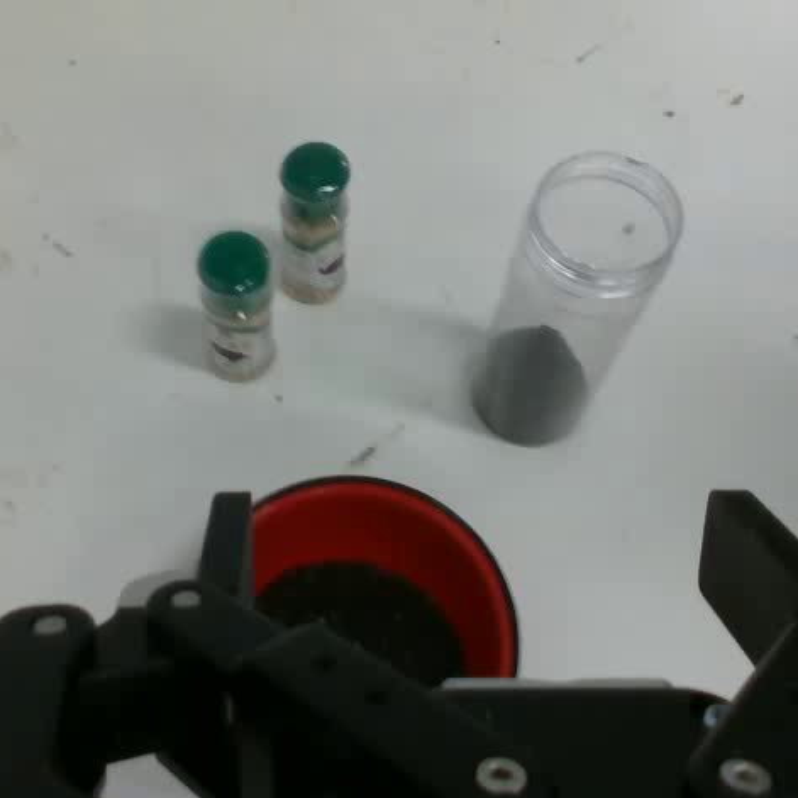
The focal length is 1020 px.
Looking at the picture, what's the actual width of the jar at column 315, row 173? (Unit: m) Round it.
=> The jar at column 315, row 173: about 0.03 m.
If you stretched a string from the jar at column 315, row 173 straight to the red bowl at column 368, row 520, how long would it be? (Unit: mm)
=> roughly 180 mm
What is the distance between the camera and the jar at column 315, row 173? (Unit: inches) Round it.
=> Roughly 21 in.
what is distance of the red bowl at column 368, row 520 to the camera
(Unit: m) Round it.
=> About 0.51 m from the camera.
